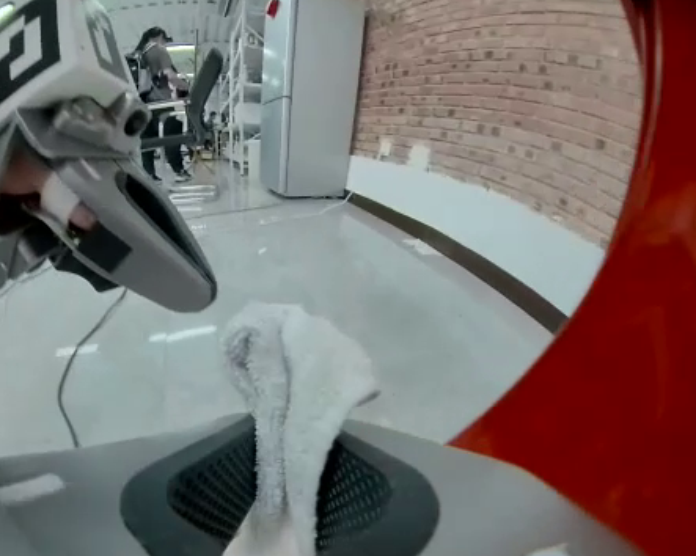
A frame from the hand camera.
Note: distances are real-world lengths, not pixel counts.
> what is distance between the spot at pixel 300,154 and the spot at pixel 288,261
The distance separating the spot at pixel 300,154 and the spot at pixel 288,261 is roughly 104.2 cm.
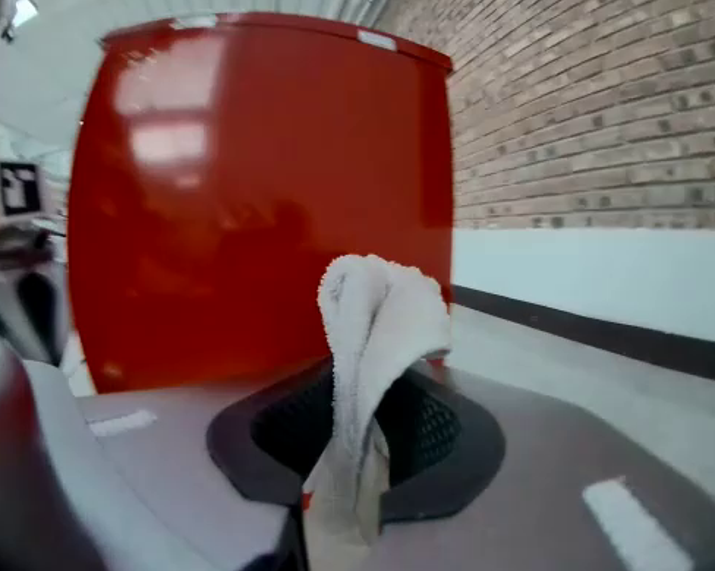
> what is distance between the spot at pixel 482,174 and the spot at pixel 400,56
The distance separating the spot at pixel 482,174 and the spot at pixel 400,56 is roughly 86.5 cm.
